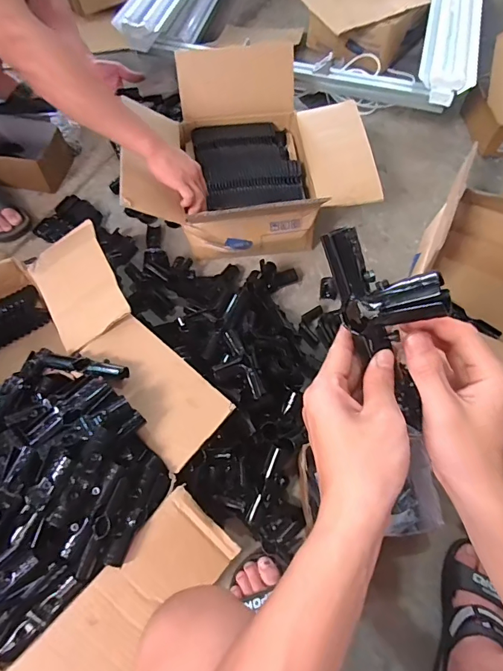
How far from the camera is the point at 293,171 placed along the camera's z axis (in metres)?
0.952

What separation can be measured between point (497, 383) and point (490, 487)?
7.5 centimetres

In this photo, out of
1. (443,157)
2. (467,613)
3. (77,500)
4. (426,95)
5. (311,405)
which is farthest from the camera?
(443,157)

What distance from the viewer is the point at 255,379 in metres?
0.720

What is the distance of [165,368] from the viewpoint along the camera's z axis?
0.704 meters

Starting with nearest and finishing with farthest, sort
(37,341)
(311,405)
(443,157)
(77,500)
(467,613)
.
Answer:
1. (311,405)
2. (77,500)
3. (467,613)
4. (37,341)
5. (443,157)

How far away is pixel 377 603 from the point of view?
69.0 cm

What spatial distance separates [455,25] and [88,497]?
1.309m

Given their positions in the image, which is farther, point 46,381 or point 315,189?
point 315,189

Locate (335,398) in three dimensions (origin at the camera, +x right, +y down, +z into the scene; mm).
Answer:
(59, 44, 302)

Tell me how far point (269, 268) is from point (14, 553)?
2.119 ft

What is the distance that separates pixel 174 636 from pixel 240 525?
0.408 m

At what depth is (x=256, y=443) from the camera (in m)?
0.714

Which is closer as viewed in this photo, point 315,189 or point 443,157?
point 315,189

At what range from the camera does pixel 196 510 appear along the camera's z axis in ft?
2.077

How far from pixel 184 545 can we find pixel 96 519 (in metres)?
0.134

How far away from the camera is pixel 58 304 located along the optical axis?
2.549 ft

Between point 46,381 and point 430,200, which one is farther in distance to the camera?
point 430,200

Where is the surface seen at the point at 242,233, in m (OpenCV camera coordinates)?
(-0.018, -0.213, 0.903)

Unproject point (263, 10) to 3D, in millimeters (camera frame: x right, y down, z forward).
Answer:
(41, -1075, 1436)

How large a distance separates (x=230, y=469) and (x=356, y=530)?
1.498 feet

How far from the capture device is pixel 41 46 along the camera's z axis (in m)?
0.694

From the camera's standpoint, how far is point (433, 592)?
0.692 meters
